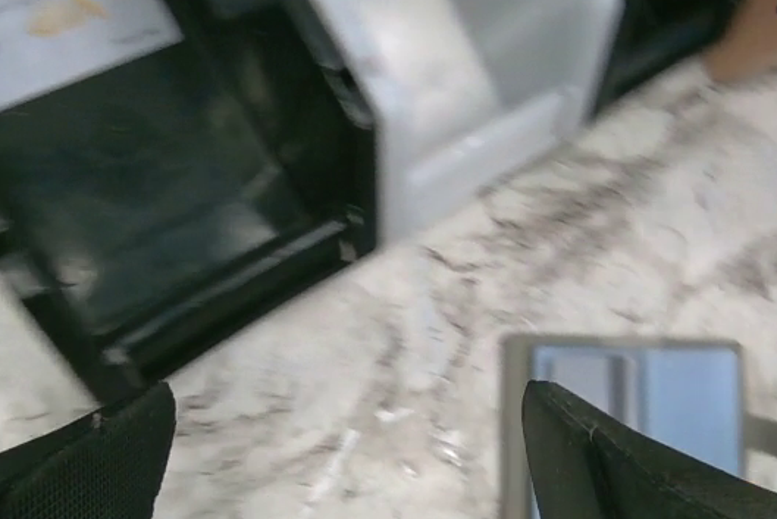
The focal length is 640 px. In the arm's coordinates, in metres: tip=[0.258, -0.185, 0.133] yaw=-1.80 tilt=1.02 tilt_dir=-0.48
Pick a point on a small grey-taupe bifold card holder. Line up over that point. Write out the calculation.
Small grey-taupe bifold card holder: pixel (664, 384)
Where the gripper would land: (244, 385)
Error right in the picture ≈ 0.220 m
Error up in the picture ≈ -0.001 m
Picture right, in the arm's axes = (cos(yaw), sin(yaw)) = (cos(-1.80), sin(-1.80)) = (-0.227, -0.974)
Picture up, in the arm's axes = (-sin(yaw), cos(yaw)) = (0.974, -0.227)
Move = error right × picture right + error up × picture up = 0.220 × (-0.227, -0.974) + (-0.001) × (0.974, -0.227) = (-0.051, -0.214) m
Target = tip + move = (0.258, -0.185) + (-0.051, -0.214) = (0.207, -0.399) m
Length of the move = √((-0.051)² + (-0.214)²) = 0.220 m
Already lined up (within 0.02 m)? 0.220 ≥ 0.02, so no
